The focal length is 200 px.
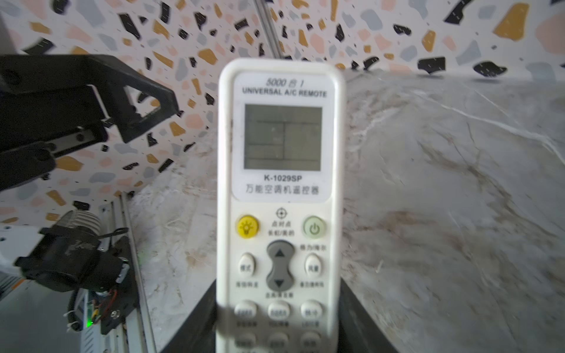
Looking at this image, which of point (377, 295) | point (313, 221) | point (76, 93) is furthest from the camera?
point (377, 295)

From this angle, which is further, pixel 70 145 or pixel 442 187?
pixel 442 187

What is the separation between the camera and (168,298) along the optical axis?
352mm

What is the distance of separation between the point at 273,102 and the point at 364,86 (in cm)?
52.8

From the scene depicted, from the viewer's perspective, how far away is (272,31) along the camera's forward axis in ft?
2.408

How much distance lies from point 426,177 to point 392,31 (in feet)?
1.193

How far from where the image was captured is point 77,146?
0.164m

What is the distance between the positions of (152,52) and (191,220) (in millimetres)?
476

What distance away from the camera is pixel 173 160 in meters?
0.718

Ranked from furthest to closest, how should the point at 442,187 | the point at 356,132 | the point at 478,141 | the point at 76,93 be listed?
the point at 356,132 → the point at 478,141 → the point at 442,187 → the point at 76,93

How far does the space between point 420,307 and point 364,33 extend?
57.3 cm

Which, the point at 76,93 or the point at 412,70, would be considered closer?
the point at 76,93

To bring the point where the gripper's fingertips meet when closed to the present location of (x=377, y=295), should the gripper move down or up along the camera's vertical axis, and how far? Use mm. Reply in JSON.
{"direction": "down", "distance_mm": 89}

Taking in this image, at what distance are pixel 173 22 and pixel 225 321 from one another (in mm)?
744

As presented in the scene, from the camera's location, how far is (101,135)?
17.8 centimetres

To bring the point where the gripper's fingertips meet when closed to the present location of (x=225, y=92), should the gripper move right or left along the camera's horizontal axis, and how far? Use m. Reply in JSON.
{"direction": "left", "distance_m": 0.017}

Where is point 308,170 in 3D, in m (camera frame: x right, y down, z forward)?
(0.011, -0.001, 0.068)

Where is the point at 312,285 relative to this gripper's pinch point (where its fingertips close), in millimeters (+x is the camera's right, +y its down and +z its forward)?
(13, -15, -26)

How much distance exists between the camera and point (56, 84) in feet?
0.461

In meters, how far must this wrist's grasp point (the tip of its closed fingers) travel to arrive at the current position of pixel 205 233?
0.354

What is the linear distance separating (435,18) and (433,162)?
299mm

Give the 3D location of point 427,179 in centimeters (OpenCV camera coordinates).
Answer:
(23.1, 0.7, 30.7)

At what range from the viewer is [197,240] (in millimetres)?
409

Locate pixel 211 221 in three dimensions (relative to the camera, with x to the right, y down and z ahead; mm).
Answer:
(-141, 95, 424)

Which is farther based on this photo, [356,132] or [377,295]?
[356,132]

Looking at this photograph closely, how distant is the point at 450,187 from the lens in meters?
0.287

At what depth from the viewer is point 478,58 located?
1.293 ft
